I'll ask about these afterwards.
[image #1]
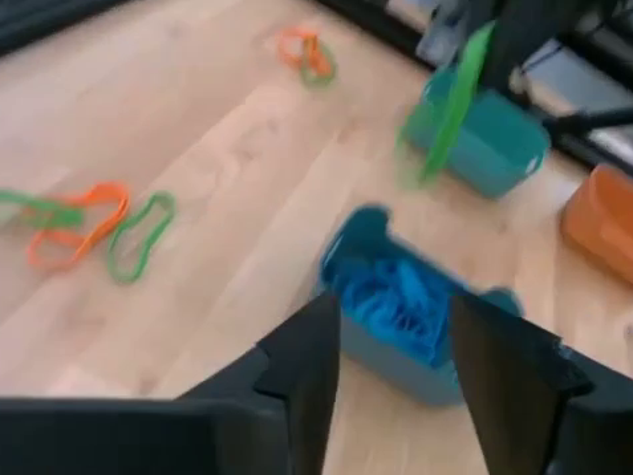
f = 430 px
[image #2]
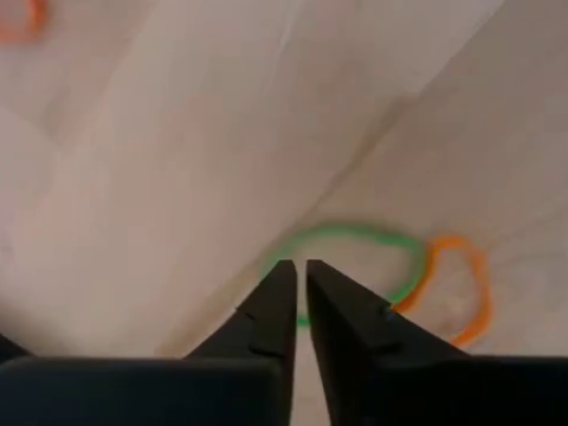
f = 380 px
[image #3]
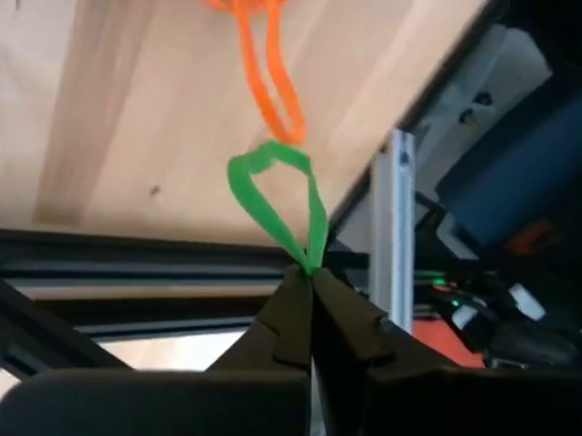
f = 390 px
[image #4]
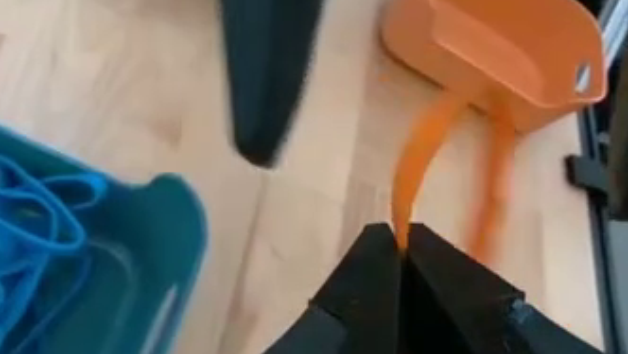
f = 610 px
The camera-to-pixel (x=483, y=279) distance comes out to 8.2 cm.
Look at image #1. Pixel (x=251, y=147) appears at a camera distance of 40.5 cm.
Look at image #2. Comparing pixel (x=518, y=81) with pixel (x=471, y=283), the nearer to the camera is pixel (x=518, y=81).
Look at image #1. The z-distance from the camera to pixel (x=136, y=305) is 29.2 cm.
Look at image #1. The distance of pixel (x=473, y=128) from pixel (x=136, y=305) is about 43.3 cm.
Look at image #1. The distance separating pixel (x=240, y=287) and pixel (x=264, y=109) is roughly 20.4 cm.
